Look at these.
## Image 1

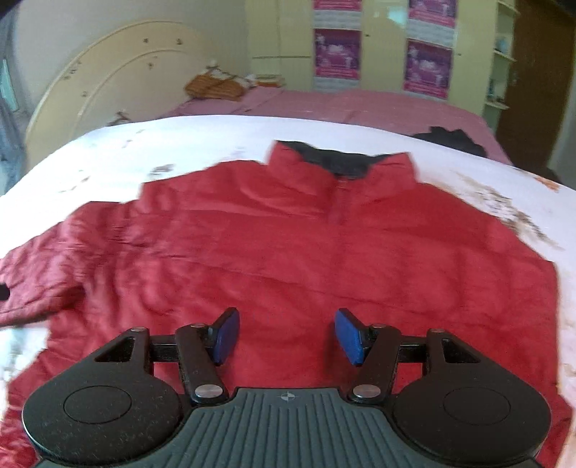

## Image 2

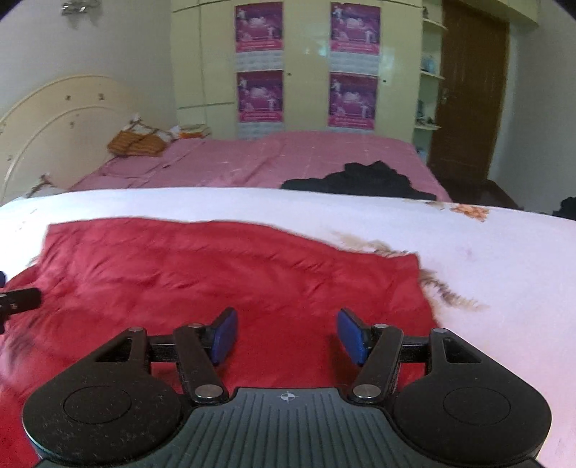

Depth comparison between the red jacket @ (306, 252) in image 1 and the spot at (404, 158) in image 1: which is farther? spot at (404, 158) in image 1
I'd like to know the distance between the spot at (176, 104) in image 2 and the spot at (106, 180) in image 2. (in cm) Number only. 123.0
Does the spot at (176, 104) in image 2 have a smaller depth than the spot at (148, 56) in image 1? No
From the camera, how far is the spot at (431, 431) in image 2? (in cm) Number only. 4.1
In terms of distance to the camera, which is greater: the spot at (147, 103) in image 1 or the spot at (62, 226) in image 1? spot at (147, 103) in image 1
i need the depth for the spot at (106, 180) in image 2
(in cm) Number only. 113.9
